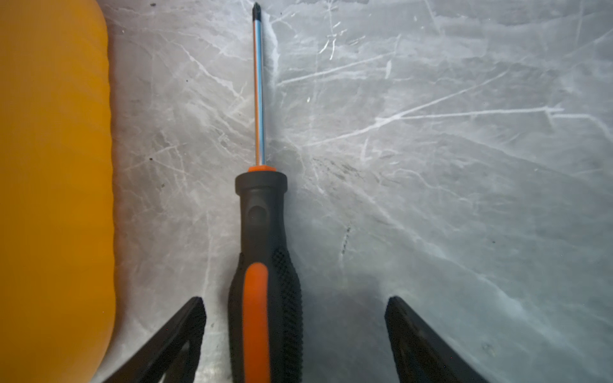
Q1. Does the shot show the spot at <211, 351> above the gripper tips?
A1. No

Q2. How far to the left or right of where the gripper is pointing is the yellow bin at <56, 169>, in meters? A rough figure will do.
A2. 0.10 m to the left

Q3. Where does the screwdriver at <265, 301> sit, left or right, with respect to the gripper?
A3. Left

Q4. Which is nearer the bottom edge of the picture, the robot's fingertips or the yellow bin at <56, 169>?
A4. The robot's fingertips

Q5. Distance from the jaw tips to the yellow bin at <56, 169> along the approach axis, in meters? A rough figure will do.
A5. 0.02 m

